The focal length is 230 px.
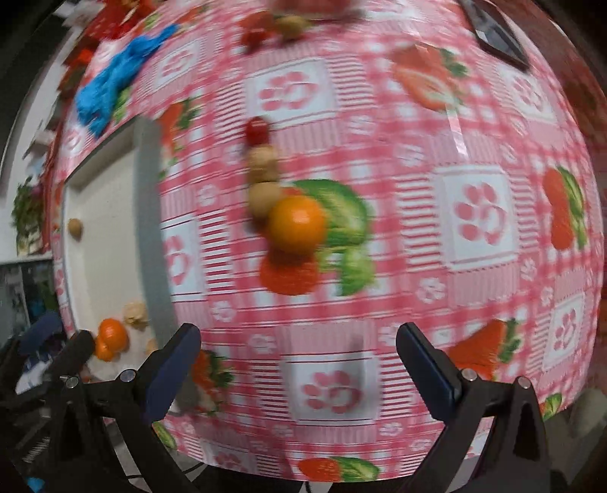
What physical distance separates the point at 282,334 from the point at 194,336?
0.080 meters

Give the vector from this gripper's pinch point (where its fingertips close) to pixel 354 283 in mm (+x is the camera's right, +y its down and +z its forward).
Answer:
(37, -20, 25)

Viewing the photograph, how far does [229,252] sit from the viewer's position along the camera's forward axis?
0.571 feet

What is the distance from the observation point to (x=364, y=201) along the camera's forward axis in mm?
149

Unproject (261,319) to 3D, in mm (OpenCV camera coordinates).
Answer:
(-28, 46, 172)

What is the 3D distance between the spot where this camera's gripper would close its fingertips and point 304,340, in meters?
0.043

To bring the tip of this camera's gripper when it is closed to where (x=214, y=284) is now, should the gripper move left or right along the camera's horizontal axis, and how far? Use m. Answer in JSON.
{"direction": "left", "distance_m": 0.069}

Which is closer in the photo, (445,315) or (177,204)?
(445,315)

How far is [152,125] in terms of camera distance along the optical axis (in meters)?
0.168

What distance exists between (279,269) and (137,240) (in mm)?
118

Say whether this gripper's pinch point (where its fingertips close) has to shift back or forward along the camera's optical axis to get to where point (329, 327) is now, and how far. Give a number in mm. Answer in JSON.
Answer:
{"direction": "forward", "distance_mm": 31}

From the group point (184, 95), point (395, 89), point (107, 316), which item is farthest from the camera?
point (107, 316)

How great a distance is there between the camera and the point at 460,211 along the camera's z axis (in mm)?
133

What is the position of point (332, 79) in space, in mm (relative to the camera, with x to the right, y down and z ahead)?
(28, -144, 146)

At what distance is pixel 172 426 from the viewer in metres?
0.213

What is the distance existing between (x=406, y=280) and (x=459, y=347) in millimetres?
72

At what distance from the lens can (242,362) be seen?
17.9 centimetres

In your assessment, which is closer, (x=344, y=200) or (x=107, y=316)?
(x=344, y=200)

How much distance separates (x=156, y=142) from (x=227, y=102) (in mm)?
81

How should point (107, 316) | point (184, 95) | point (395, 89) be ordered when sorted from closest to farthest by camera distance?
point (395, 89)
point (184, 95)
point (107, 316)

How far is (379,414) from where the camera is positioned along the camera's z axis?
0.155 metres

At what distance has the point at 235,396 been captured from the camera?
0.184 meters

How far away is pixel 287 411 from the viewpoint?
173mm

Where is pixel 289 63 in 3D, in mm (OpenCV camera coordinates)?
(-8, -172, 152)

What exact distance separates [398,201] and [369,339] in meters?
0.098

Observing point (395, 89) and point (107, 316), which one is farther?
point (107, 316)

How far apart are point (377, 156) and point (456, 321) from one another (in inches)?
5.19
